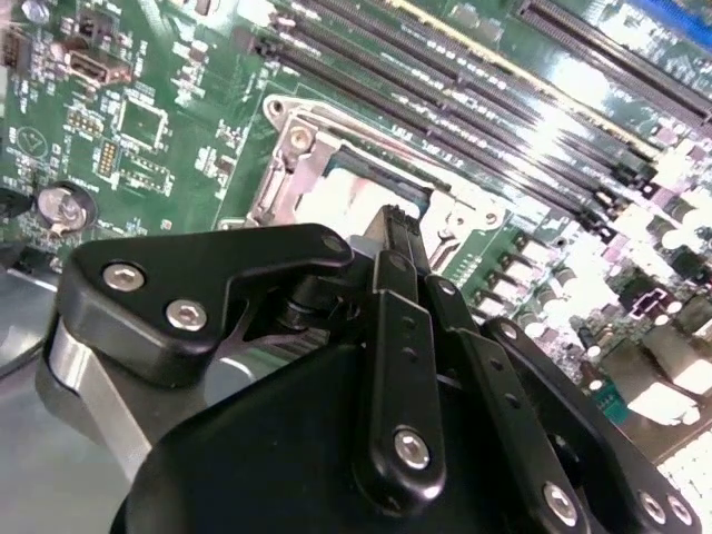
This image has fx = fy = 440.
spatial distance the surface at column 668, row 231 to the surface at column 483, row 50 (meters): 0.101
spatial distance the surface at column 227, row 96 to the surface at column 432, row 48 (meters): 0.075
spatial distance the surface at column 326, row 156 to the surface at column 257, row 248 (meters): 0.076
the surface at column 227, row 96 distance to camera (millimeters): 162
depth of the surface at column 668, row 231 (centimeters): 17.0
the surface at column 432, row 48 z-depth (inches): 5.8
